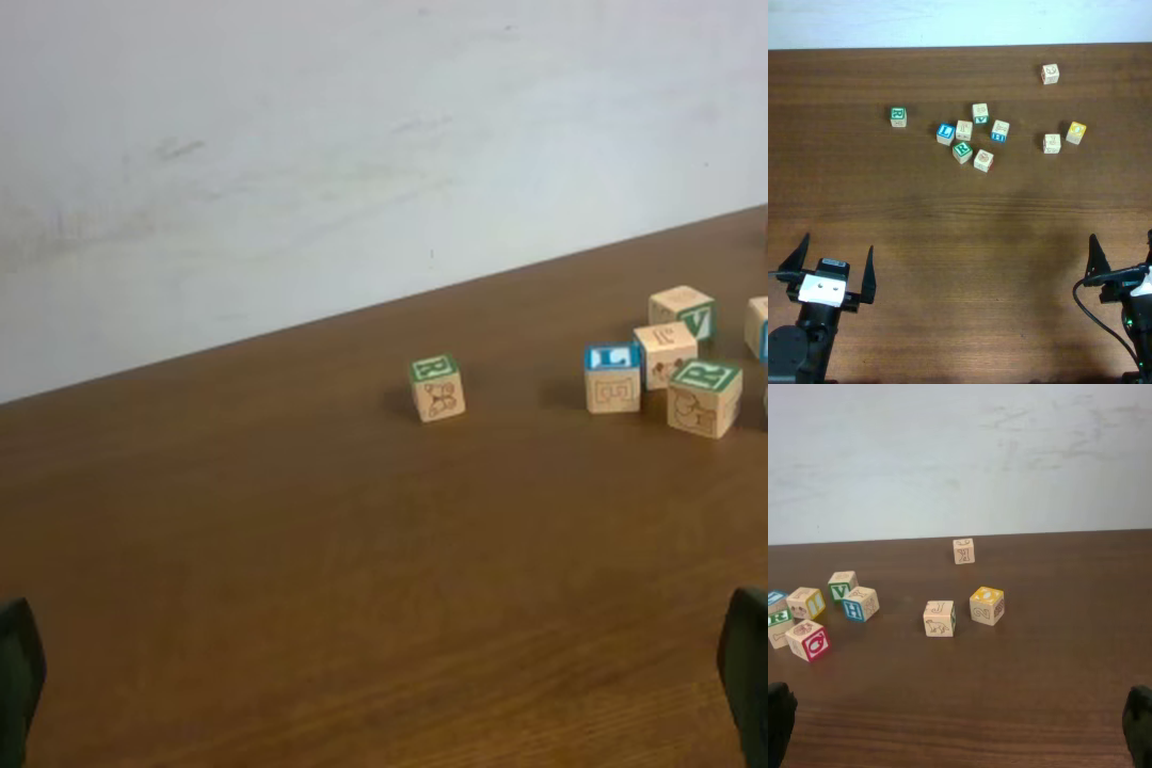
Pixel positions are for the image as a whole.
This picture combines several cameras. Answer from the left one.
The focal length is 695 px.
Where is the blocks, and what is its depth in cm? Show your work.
Location: (704, 399)
Opposite edges: (695, 433), (710, 361)
Span in the image = √((710 − 695)² + (433 − 361)²) = 74 px
Physical span ≈ 4.1 cm
Depth = focal length × physical span ÷ span in the image = 695 × 4.1 ÷ 74 = 38.5 cm
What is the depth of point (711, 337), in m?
0.471
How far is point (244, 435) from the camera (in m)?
0.484
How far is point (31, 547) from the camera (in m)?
0.423
